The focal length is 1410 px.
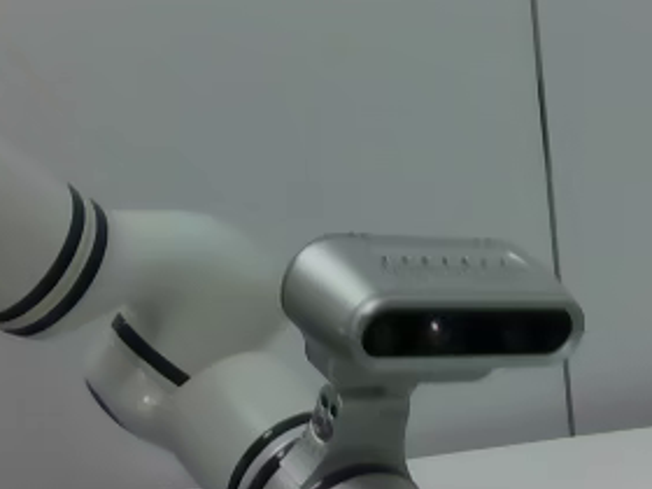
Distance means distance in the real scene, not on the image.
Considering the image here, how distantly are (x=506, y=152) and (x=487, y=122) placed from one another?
0.021m

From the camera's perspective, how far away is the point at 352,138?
802 millimetres

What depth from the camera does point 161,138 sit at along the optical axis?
796 millimetres

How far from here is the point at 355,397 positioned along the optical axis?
17.88 inches

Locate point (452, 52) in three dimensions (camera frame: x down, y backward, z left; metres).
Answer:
(-0.109, -0.791, -0.072)

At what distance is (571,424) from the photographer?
86.5cm

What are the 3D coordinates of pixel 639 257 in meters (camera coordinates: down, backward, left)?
(0.008, -0.834, -0.186)

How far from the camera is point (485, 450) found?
0.829 m

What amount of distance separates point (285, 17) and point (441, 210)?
14.5 cm

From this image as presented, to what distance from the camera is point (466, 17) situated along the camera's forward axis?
2.578ft

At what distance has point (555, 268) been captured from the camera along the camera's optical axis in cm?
83.4

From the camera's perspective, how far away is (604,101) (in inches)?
31.68

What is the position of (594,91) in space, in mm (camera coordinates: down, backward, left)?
(-88, -803, -155)

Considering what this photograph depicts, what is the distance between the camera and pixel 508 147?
0.809 meters

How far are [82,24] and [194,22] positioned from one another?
61 mm

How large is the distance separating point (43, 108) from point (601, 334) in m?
0.353

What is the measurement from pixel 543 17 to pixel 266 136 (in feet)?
0.561

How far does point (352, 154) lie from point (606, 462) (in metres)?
0.223
